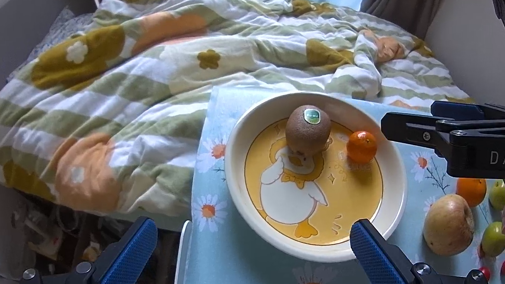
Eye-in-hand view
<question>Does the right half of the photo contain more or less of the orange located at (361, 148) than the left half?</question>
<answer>more</answer>
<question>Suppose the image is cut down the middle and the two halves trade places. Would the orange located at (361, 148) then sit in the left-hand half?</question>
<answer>yes</answer>
